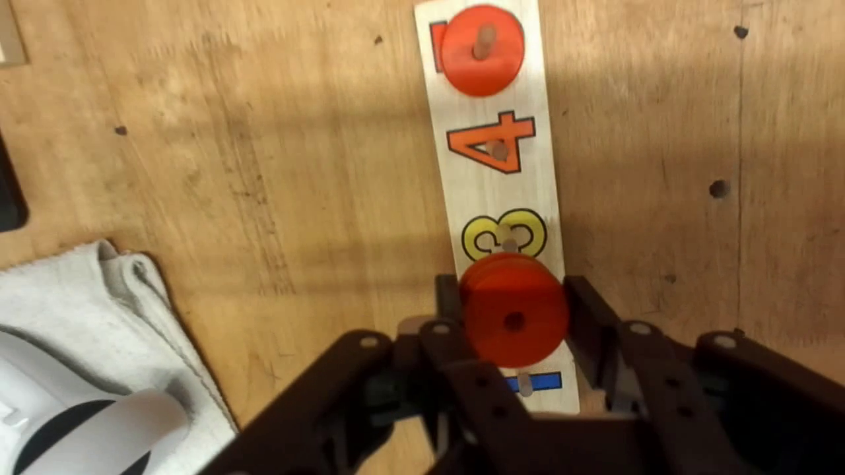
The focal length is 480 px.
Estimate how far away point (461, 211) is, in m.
0.246
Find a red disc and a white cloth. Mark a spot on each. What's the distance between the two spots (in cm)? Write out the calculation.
Red disc: at (479, 78), depth ≈ 22.6 cm
White cloth: at (83, 299), depth ≈ 26.1 cm
Difference across the image ≈ 23.5 cm
Depth difference = 26.1 − 22.6 = 3.5 cm
Distance = √(difference across the image² + depth difference²) = √(23.5² + 3.5²) = 23.8 cm
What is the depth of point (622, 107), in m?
0.228
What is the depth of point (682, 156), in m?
0.231
